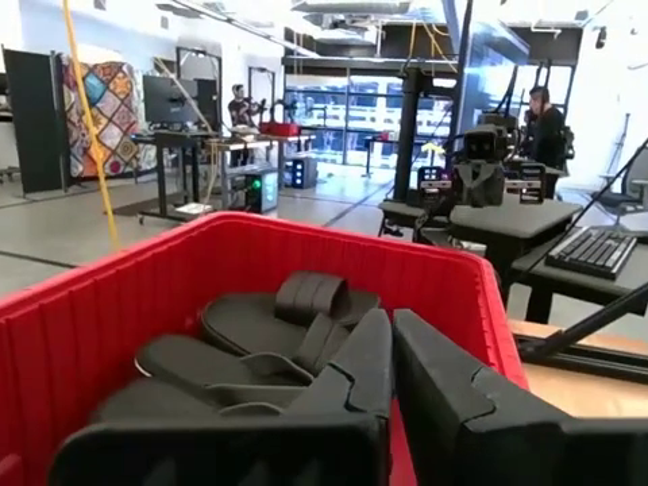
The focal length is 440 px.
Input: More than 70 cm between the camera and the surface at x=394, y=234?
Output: Yes.
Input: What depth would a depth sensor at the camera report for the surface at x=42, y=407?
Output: 41.3 cm.
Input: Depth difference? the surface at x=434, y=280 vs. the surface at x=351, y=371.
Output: 56.6 cm.
